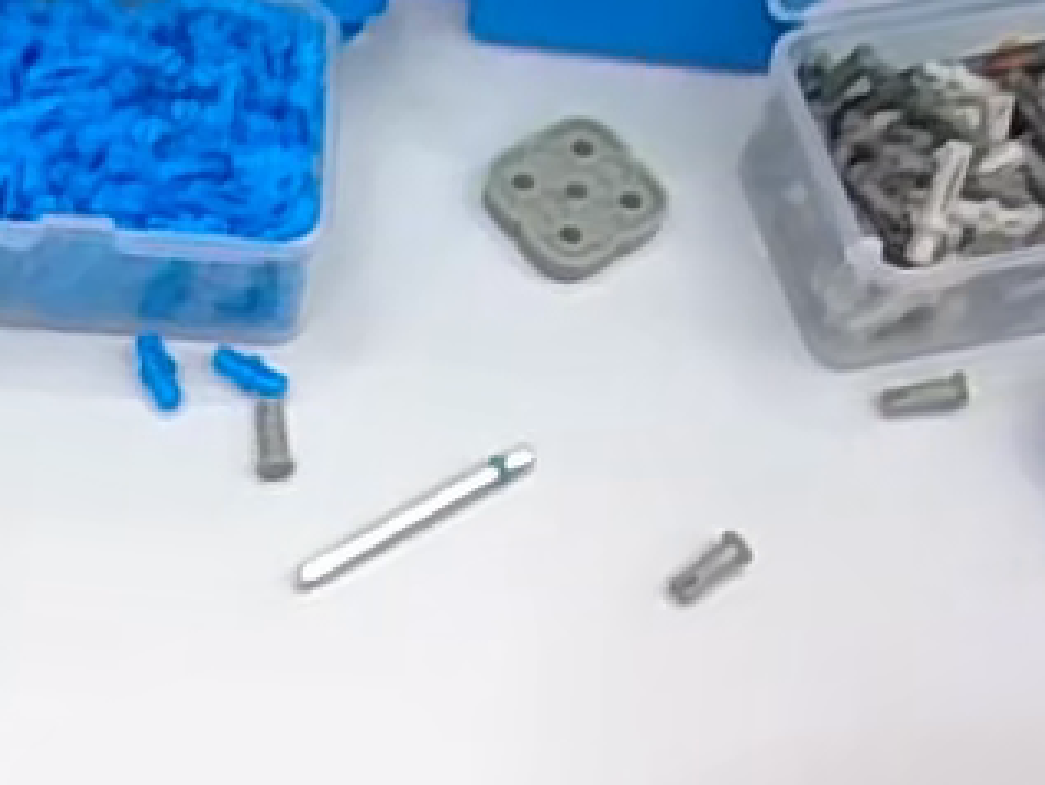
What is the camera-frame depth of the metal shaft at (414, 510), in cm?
29.7
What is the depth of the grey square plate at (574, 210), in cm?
31.9
